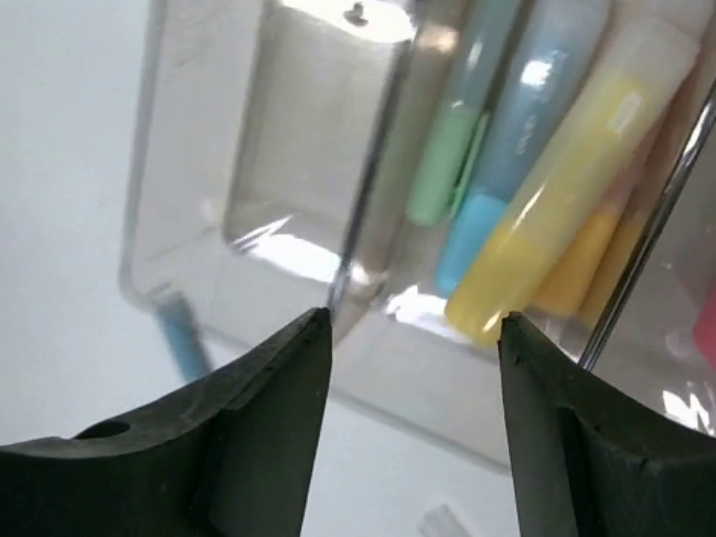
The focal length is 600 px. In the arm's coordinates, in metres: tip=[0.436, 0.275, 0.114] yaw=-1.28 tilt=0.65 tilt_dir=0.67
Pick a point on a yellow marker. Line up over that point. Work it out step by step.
Yellow marker: pixel (648, 60)
Going straight down, the gripper lands at: (469, 255)
Error right in the image ≈ 0.053 m
Error up in the image ≈ 0.065 m
Image right, in the arm's axes = (cos(yaw), sin(yaw)) = (cos(-1.28), sin(-1.28)) = (0.287, -0.958)
Image up, in the arm's axes = (-sin(yaw), cos(yaw)) = (0.958, 0.287)
Move = error right × image right + error up × image up = 0.053 × (0.287, -0.958) + 0.065 × (0.958, 0.287) = (0.077, -0.032) m
New position = tip + move = (0.436, 0.275) + (0.077, -0.032) = (0.513, 0.243) m
Distance to move = √(0.077² + (-0.032)²) = 0.083 m
Lined up to begin with (within 0.02 m)? 0.083 ≥ 0.02, so no
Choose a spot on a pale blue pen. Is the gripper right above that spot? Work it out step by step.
Pale blue pen: pixel (570, 14)
Going straight down, the gripper lands at: (469, 255)
Error right in the image ≈ 0.029 m
Error up in the image ≈ 0.079 m
Image right, in the arm's axes = (cos(yaw), sin(yaw)) = (cos(-1.28), sin(-1.28)) = (0.287, -0.958)
Image up, in the arm's axes = (-sin(yaw), cos(yaw)) = (0.958, 0.287)
Move = error right × image right + error up × image up = 0.029 × (0.287, -0.958) + 0.079 × (0.958, 0.287) = (0.084, -0.005) m
New position = tip + move = (0.436, 0.275) + (0.084, -0.005) = (0.520, 0.270) m
Distance to move = √(0.084² + (-0.005)²) = 0.084 m
Lined up (within 0.02 m)? 0.084 ≥ 0.02, so no
